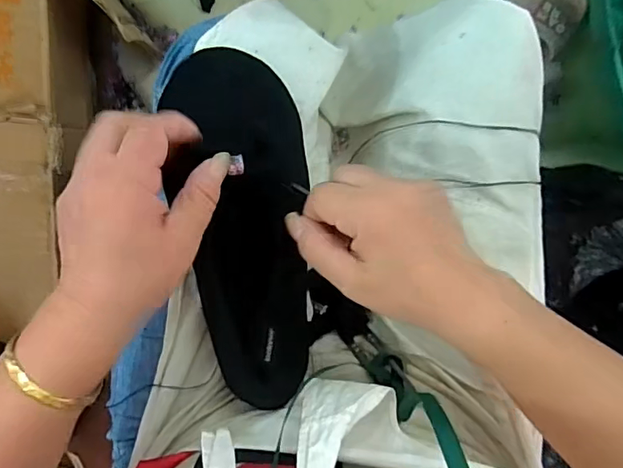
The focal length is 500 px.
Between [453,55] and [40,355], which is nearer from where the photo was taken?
[40,355]

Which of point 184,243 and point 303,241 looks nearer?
point 184,243

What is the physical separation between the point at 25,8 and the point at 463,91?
1.389 ft

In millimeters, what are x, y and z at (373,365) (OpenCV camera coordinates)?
(45, 102, 412)

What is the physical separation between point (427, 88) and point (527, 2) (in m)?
0.51

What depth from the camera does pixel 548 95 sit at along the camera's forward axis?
871mm

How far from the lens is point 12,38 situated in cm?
46.4

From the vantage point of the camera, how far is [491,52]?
0.40 metres

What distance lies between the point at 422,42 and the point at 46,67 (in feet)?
1.22

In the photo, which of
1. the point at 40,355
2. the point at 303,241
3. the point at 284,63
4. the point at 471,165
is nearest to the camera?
the point at 40,355

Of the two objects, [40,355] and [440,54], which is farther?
[440,54]

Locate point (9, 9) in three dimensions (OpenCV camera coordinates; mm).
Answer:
(-303, -225, 457)

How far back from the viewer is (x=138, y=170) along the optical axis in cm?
25.6

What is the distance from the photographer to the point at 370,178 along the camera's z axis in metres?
0.31

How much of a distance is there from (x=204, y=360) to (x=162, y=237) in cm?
15.4

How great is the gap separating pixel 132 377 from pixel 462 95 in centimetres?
34.5

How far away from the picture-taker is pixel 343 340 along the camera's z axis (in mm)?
442

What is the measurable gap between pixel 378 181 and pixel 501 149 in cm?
14.1

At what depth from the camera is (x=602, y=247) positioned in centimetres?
59.8

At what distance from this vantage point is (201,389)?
0.39 m

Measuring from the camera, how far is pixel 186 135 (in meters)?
0.29

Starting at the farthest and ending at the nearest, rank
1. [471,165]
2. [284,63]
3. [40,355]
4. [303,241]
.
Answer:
1. [471,165]
2. [284,63]
3. [303,241]
4. [40,355]

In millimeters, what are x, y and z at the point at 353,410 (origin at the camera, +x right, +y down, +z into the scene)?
(21, 97, 291)
